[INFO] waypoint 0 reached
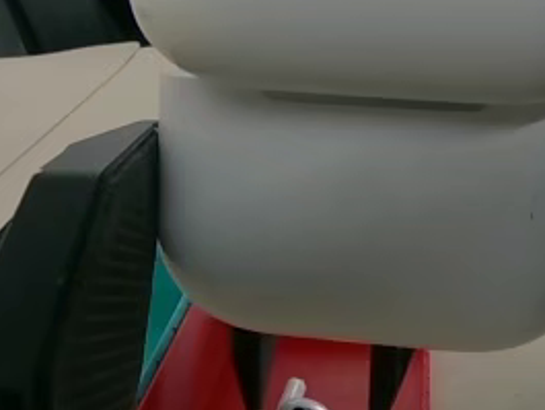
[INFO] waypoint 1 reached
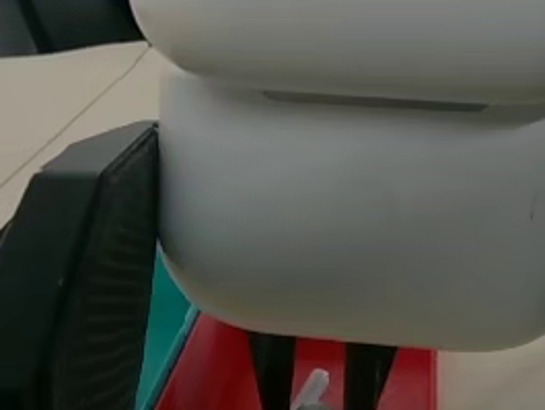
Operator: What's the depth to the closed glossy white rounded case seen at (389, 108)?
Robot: 8.7 cm.
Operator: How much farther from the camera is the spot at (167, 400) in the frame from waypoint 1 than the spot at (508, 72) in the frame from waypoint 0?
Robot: 19.2 cm.
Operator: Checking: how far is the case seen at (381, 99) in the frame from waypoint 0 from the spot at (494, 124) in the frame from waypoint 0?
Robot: 1.2 cm.
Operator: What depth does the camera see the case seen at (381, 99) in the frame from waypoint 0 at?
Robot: 8.6 cm.
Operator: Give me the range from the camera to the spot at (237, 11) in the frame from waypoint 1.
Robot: 8.1 cm.
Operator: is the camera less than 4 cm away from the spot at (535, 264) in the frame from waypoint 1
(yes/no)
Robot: No.
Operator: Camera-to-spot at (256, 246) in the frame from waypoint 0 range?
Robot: 9.1 cm.
